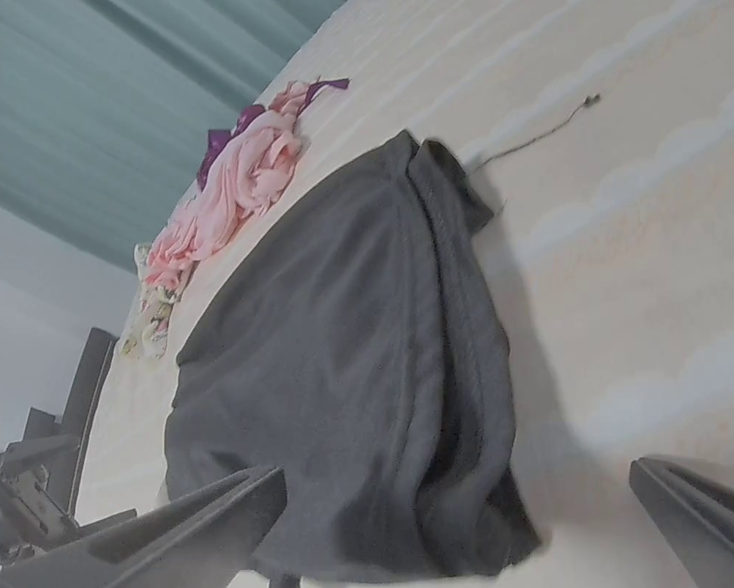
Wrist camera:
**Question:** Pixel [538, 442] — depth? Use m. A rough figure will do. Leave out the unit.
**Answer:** 0.10

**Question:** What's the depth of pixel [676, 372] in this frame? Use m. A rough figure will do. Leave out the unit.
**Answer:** 0.08

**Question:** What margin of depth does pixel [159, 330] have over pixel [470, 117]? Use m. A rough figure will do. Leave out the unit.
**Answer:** 0.42

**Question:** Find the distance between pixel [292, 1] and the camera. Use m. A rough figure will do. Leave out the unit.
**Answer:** 1.27

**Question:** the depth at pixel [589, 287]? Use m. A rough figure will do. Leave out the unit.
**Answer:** 0.11

